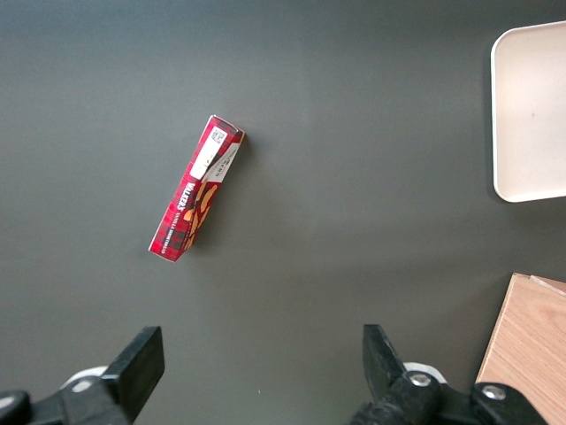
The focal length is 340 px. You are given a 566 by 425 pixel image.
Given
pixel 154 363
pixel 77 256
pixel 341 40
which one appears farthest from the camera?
pixel 77 256

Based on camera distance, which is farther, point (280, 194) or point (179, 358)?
point (179, 358)

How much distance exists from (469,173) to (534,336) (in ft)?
0.877

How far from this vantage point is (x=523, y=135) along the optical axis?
21.64 inches

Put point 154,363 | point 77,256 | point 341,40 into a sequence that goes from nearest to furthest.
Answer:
point 154,363, point 341,40, point 77,256

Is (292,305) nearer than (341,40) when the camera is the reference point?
No

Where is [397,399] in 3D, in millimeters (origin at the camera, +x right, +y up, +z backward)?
(29, -47, -87)

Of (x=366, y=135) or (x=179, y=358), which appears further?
(x=179, y=358)

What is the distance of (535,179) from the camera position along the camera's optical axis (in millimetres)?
560

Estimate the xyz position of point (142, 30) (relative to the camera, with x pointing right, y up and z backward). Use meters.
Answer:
(-0.219, 0.286, -0.522)

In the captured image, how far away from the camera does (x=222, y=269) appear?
0.587m

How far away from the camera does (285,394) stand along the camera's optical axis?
24.59 inches

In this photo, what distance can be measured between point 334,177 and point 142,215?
0.324 metres

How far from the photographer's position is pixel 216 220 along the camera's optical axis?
1.884 ft

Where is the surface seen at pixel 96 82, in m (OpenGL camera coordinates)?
(-0.297, 0.211, -0.536)

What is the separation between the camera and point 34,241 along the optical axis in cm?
57.6

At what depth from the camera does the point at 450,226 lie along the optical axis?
0.574m

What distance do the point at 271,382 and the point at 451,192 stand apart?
456mm

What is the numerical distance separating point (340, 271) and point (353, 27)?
0.388m

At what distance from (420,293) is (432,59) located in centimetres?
38.3

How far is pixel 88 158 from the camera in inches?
21.88

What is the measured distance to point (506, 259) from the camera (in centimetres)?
58.3

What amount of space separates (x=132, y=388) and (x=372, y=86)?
1.755 ft
